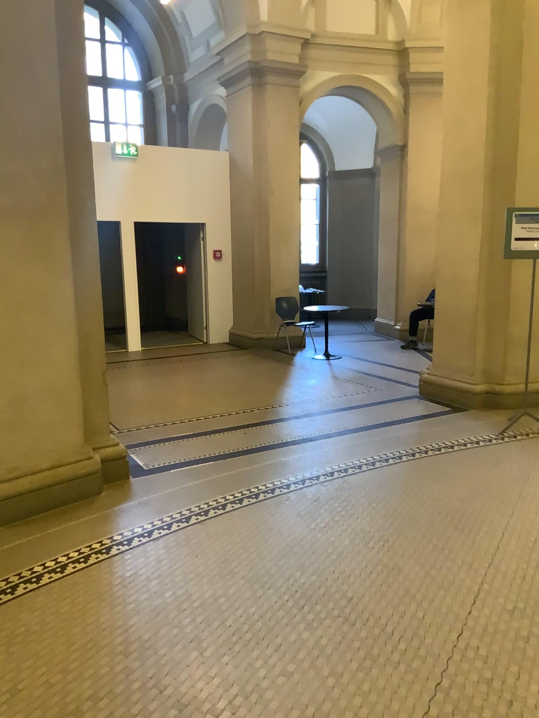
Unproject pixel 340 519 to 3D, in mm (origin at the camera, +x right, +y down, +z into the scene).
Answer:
(404, 950, 3375)

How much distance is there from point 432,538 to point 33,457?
2.31m

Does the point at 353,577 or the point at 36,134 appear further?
the point at 36,134

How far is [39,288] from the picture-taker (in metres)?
3.46

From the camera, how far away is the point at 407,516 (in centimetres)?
339

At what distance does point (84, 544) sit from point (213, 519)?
28.0 inches

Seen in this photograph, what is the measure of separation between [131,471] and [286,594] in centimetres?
179

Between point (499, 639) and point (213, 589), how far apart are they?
1207 millimetres

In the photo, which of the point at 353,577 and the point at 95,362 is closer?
the point at 353,577

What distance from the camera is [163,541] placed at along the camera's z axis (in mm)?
3135

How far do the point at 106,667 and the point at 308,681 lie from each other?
741 millimetres

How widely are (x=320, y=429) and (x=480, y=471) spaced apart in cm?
136

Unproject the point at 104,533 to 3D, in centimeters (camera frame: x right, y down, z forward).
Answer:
(-89, 99, 323)

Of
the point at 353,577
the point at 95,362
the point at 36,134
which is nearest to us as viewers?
the point at 353,577

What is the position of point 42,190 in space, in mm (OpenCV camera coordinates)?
(-1288, -914, 3396)

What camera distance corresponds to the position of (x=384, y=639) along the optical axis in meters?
2.33

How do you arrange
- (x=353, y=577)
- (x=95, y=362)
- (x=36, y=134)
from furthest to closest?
(x=95, y=362) → (x=36, y=134) → (x=353, y=577)

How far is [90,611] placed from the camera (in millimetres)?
2529

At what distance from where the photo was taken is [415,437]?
185 inches

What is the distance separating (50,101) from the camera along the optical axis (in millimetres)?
3361

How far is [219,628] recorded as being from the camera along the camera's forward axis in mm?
2416

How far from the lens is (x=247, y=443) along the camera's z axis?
466 centimetres
